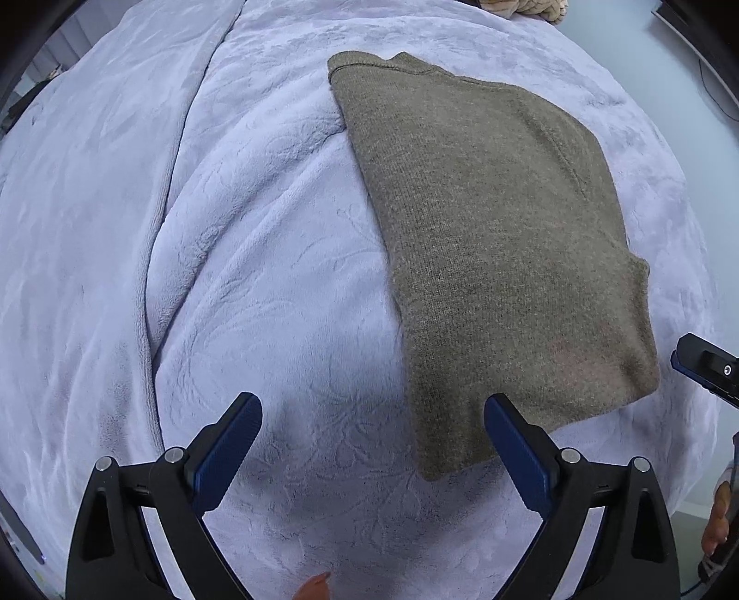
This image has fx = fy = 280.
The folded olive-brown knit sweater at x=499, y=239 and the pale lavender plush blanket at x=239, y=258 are 15 centimeters apart.
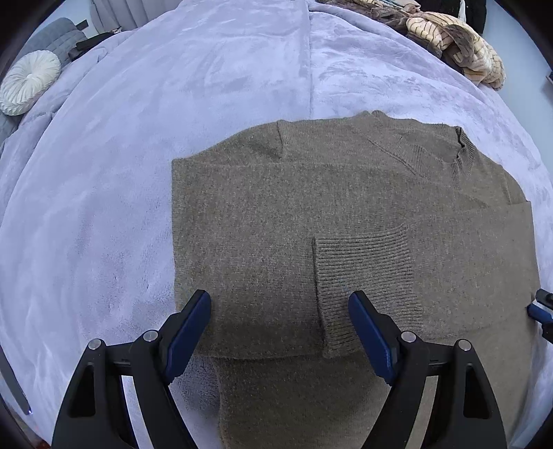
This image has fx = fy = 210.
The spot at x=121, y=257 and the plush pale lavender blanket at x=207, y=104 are 17 centimeters apart.
